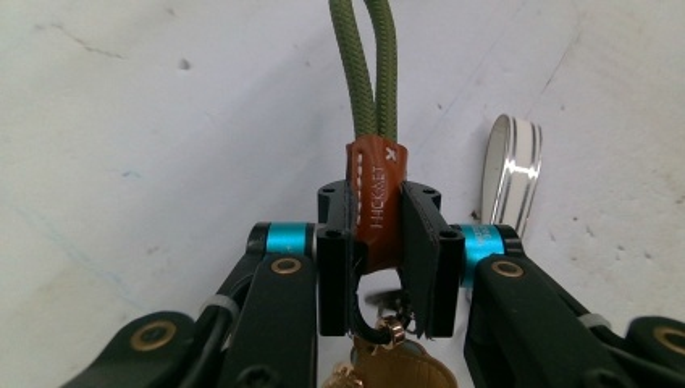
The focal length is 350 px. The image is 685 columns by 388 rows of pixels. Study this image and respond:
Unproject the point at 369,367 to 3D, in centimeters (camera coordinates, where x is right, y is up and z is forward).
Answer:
(0.7, -4.8, 9.6)

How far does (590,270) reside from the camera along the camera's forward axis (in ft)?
0.529

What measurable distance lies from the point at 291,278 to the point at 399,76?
0.467ft

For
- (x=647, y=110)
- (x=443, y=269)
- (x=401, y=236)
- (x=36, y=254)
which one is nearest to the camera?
(x=443, y=269)

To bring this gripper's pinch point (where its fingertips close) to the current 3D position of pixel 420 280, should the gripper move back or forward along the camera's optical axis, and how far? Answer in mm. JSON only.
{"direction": "back", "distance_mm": 27}

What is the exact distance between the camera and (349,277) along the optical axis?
79mm

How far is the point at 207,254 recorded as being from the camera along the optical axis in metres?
0.142

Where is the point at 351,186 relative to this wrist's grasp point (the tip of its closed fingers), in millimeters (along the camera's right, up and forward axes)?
(-7, 10, -4)

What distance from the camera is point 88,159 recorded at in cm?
14.8

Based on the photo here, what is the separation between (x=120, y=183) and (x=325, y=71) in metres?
0.106

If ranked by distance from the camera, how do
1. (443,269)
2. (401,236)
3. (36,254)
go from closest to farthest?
(443,269) < (401,236) < (36,254)

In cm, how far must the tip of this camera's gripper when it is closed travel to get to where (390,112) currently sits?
3.5

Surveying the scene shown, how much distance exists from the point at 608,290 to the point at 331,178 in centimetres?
13.6

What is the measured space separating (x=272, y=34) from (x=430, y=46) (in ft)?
0.277

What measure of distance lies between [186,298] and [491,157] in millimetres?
145

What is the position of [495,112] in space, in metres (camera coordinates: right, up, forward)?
(0.079, 0.042, 0.182)

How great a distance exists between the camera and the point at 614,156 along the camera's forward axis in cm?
18.3

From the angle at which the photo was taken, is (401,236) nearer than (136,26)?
Yes

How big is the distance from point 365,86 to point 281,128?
64 mm

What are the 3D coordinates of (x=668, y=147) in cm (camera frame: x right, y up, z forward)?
(17.7, 2.5, 18.9)

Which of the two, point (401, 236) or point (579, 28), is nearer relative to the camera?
point (401, 236)

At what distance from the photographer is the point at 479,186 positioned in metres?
0.167

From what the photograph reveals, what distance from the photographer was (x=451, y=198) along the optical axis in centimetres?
16.3

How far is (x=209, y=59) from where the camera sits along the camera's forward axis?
170 millimetres

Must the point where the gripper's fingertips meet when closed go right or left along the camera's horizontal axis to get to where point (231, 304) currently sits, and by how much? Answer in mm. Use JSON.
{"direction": "left", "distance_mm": 31}

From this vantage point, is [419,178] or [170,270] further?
[419,178]

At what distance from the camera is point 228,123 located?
0.161 metres
